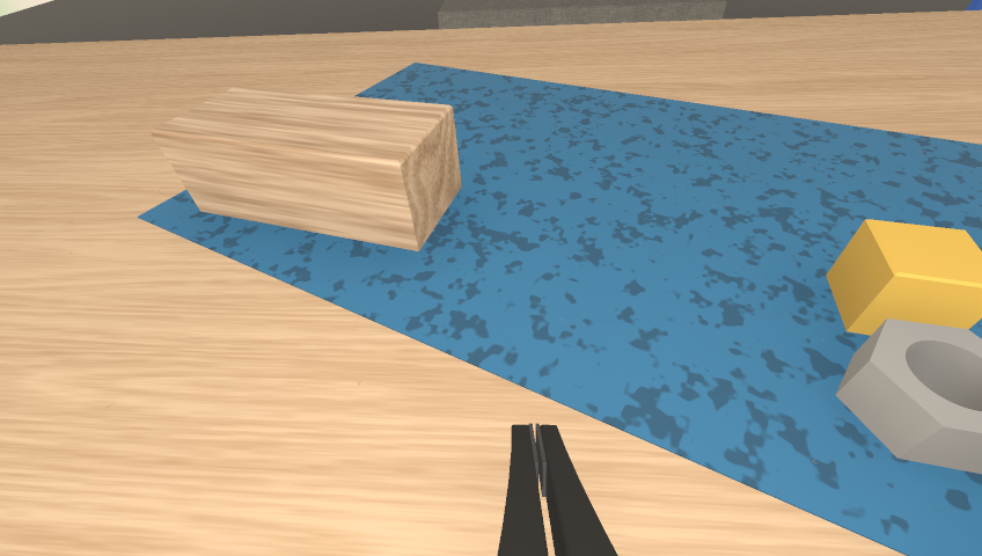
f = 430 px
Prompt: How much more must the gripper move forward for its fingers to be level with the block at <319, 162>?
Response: The forward offset of the block at <319, 162> from the gripper's fingertips along the gripper's axis is 6.5 cm.

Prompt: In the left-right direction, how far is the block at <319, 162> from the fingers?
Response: The off-center distance of the block at <319, 162> from the gripper centerline is 8.9 cm to the left.

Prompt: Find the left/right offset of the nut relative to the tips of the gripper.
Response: The horizontal offset in the image from the tool tip to the nut is 10.6 cm to the right.

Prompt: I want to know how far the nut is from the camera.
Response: The nut appears at a camera distance of 12.1 cm.

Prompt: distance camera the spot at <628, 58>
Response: The spot at <628, 58> has a depth from the camera of 38.6 cm.

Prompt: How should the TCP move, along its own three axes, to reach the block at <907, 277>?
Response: Your fingertips get to the block at <907, 277> if you move the hand 12.3 cm to the right, 4.7 cm up and 1.8 cm forward.

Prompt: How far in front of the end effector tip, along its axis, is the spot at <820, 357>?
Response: The forward distance from the fingertips along the gripper's pointing direction to the spot at <820, 357> is 2.9 cm.

